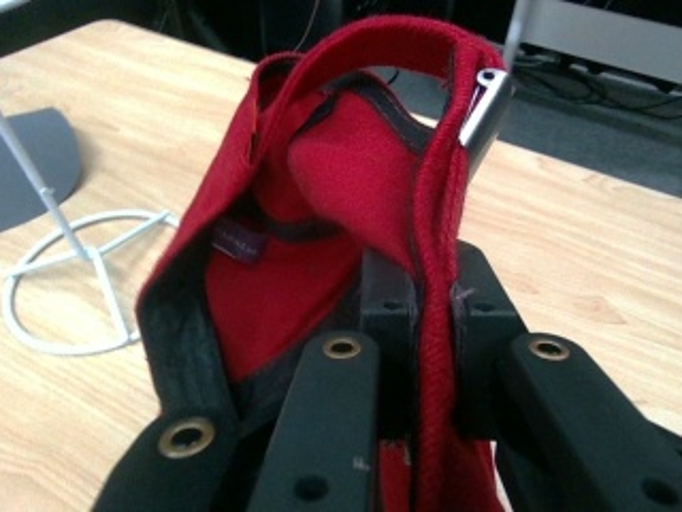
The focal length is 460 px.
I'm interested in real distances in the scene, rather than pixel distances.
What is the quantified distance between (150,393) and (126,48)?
0.508m

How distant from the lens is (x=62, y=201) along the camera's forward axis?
0.418 meters

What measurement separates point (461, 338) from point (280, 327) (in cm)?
9.0

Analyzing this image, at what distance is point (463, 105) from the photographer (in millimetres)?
100

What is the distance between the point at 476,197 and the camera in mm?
430

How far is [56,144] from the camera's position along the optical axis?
0.431m

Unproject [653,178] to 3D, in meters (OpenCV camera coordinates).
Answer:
(1.026, -0.256, 1.447)

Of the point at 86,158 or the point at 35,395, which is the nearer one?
the point at 35,395

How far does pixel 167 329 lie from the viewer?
0.156 m

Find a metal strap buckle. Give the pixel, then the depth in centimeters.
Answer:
(486,109), 10.0 centimeters

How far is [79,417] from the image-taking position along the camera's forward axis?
0.945ft

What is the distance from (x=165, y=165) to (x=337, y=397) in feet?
1.444

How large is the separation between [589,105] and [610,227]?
5.360 ft

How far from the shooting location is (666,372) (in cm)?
30.8

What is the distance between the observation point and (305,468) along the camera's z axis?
5.0 centimetres

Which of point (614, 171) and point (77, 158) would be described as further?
point (614, 171)

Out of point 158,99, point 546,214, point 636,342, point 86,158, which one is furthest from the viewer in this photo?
point 158,99

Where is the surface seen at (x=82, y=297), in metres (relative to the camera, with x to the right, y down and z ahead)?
(-0.187, 0.030, 0.348)
